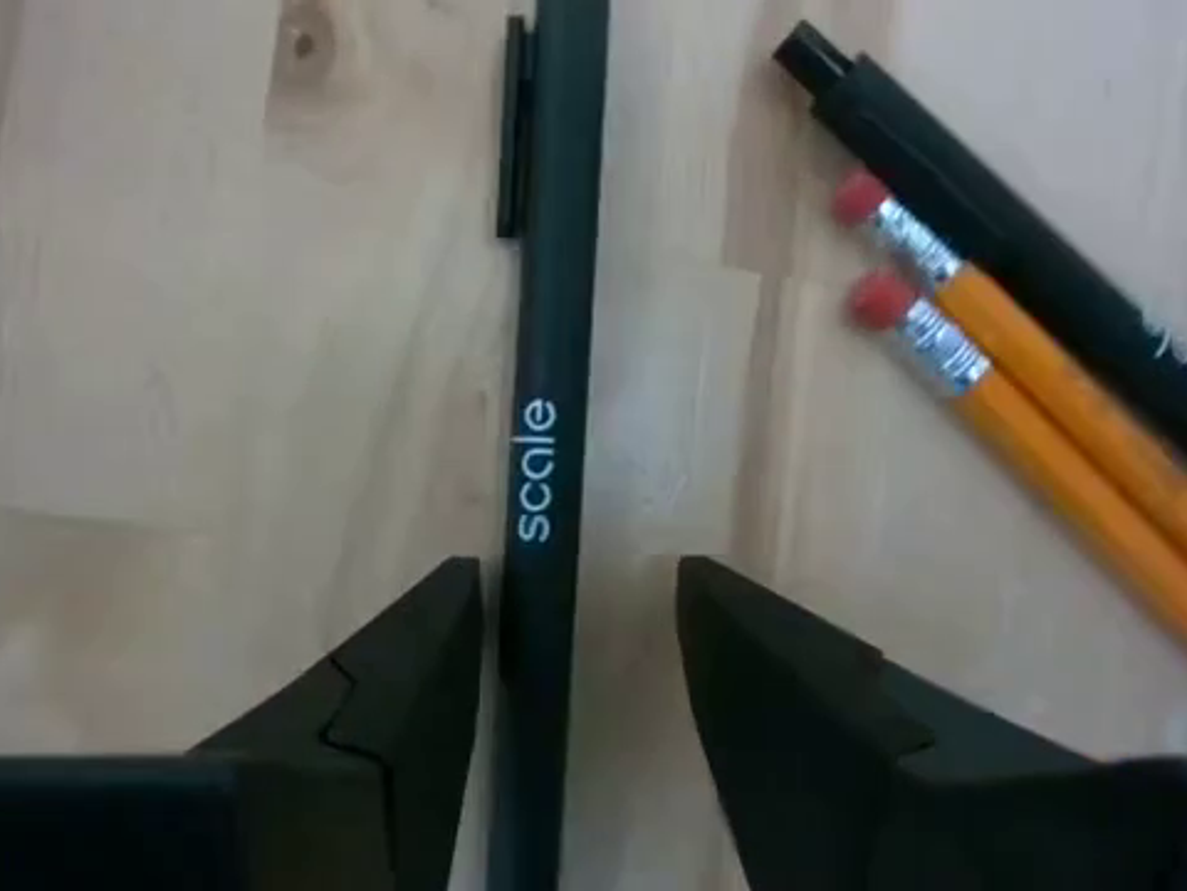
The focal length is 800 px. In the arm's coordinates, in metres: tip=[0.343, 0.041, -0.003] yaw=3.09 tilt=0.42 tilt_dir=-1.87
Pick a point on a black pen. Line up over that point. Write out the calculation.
Black pen: pixel (547, 372)
Where the gripper would land: (580, 593)
Error right in the picture ~ -0.006 m
Error up in the picture ~ 0.029 m
Picture right, in the arm's axes = (cos(yaw), sin(yaw)) = (cos(3.09), sin(3.09)) = (-0.999, 0.052)
Picture up, in the arm's axes = (-sin(yaw), cos(yaw)) = (-0.052, -0.999)
Move = error right * picture right + error up * picture up = -0.006 * (-0.999, 0.052) + 0.029 * (-0.052, -0.999) = (0.004, -0.029) m
New position = tip + move = (0.343, 0.041) + (0.004, -0.029) = (0.347, 0.012) m
Distance to move = sqrt(0.004**2 + (-0.029)**2) = 0.029 m
Already lined up (within 0.02 m)? 0.029 >= 0.02, so no
